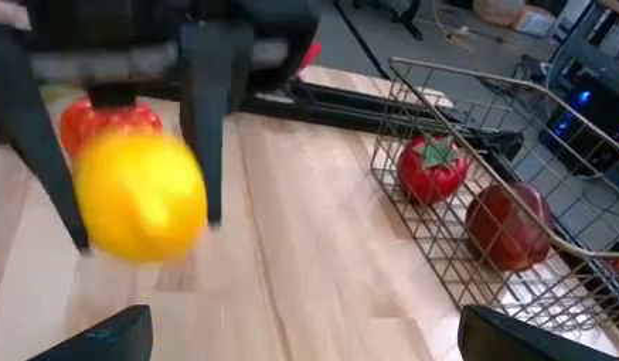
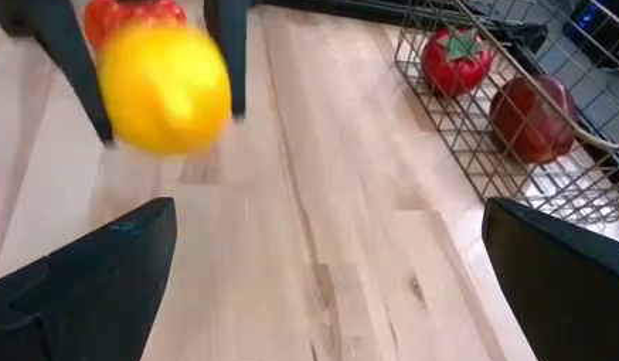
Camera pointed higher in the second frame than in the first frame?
No
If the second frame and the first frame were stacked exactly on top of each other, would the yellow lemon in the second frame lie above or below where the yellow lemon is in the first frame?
Above
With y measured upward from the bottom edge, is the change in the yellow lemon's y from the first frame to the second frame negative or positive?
Positive
